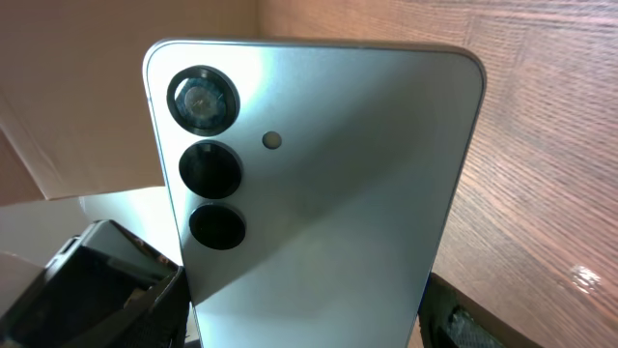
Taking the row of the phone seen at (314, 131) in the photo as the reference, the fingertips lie below it.
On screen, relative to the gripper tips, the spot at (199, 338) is lower.
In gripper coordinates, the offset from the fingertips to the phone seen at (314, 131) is 2 millimeters to the right, 51 millimeters up and 6 millimeters back.
